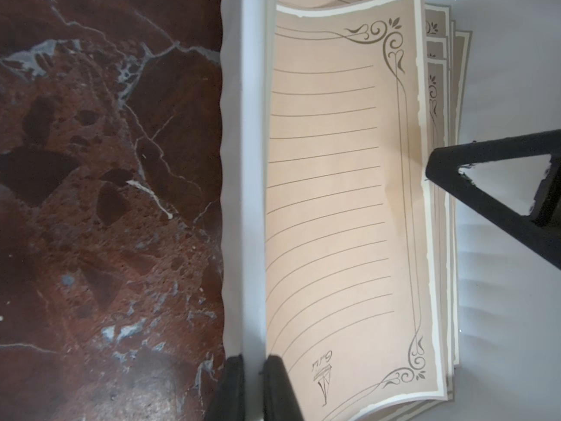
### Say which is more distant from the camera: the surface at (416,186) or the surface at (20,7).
the surface at (416,186)

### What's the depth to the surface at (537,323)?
22.0 centimetres

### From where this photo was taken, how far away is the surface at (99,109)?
12.6 centimetres

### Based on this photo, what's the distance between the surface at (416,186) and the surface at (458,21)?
12.5 centimetres

